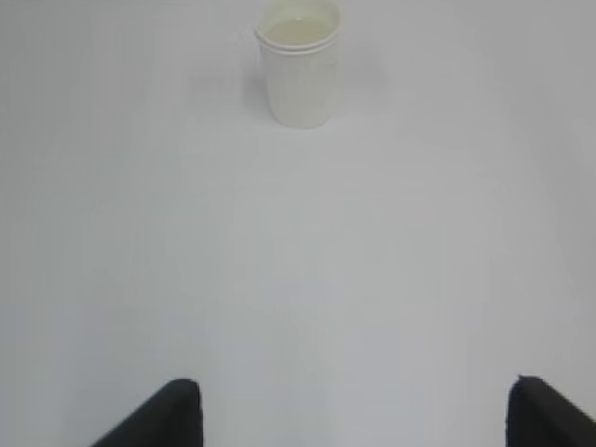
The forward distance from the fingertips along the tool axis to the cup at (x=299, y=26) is 17.0 inches.
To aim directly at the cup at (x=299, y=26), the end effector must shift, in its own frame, up.
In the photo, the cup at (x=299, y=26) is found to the left of the gripper.
